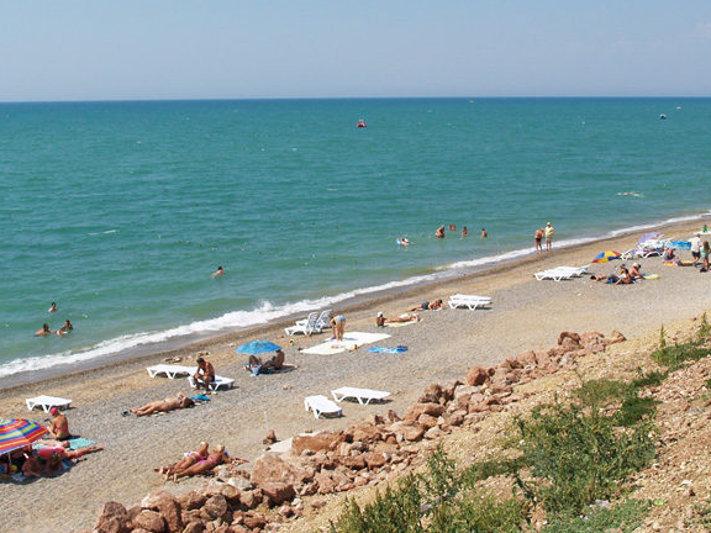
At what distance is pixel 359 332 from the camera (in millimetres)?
26590

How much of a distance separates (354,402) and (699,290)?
15.5m

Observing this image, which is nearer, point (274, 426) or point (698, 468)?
point (698, 468)

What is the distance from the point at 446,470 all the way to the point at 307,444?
508 cm

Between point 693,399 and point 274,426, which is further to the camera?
point 274,426

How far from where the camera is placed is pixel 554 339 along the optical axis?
2351cm

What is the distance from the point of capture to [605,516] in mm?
8322

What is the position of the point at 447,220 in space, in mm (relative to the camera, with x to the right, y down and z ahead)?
(6170, -3102, 50607)

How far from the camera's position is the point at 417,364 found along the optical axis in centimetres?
2236

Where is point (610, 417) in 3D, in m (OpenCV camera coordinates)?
(3.87, 2.30, 11.42)

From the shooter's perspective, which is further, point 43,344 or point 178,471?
point 43,344

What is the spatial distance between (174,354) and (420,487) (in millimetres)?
16862

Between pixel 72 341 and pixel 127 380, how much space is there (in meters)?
6.47

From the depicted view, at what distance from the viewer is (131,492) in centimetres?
1551

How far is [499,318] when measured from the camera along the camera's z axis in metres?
27.1

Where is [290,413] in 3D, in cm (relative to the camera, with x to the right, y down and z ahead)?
(-162, 370, 1934)

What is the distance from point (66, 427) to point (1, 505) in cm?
298

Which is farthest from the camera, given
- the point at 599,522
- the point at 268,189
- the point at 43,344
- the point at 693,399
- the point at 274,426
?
the point at 268,189

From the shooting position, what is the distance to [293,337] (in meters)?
27.3

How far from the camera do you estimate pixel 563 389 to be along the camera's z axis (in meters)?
14.0

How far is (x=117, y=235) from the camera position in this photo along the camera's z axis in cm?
4744

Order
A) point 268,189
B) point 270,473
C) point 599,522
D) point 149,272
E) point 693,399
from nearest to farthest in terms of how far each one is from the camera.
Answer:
point 599,522, point 693,399, point 270,473, point 149,272, point 268,189

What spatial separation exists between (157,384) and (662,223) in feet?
120
